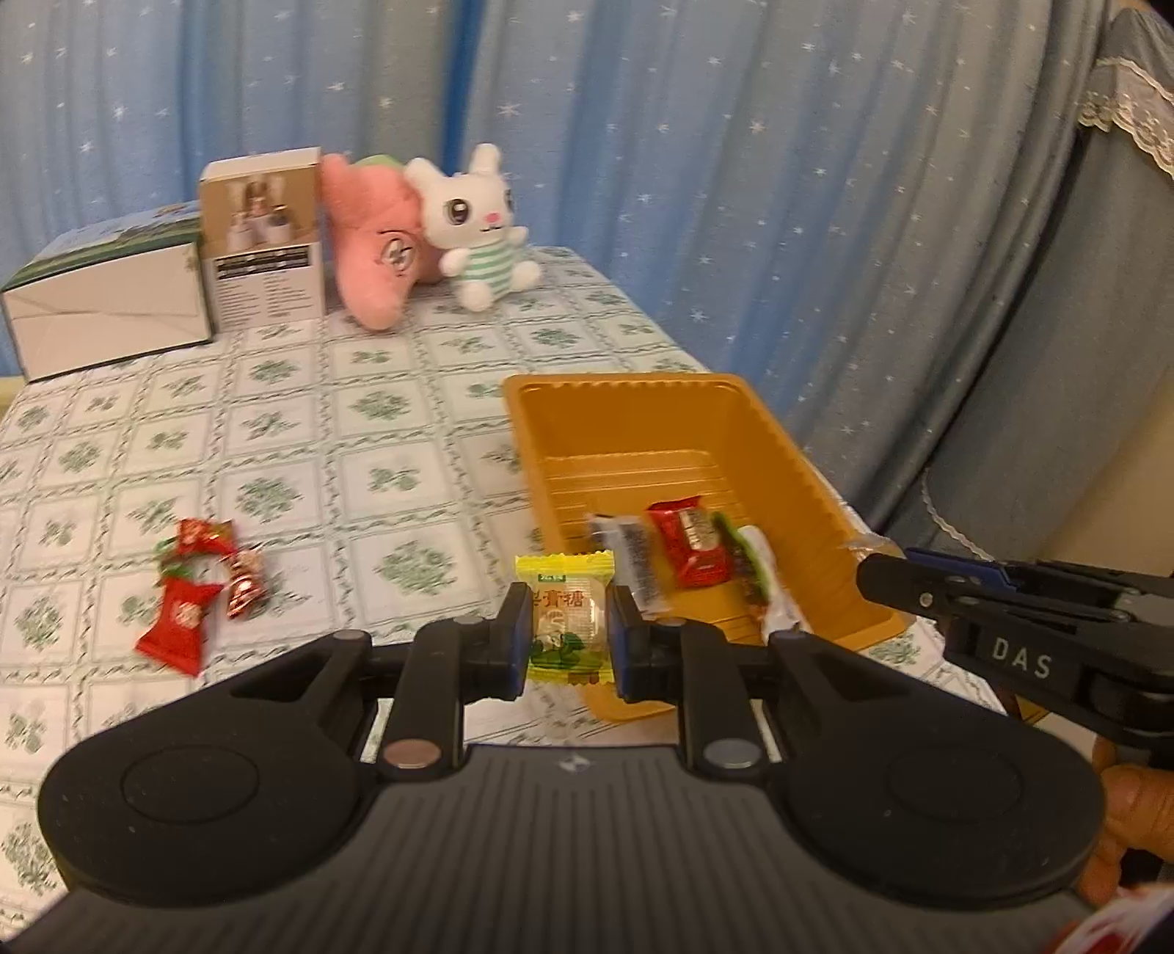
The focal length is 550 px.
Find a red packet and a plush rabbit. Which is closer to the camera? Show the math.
Red packet: pixel (690, 543), depth ≈ 36.7 cm
Plush rabbit: pixel (480, 227), depth ≈ 56.6 cm
Compare the depths: 36.7 < 56.6
Closer: red packet
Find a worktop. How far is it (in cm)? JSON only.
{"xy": [308, 470], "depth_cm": 40.1}
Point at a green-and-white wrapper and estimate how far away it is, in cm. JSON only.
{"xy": [756, 580], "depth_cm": 35.8}
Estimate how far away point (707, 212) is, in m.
0.868
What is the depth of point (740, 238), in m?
0.887
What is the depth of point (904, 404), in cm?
111.2
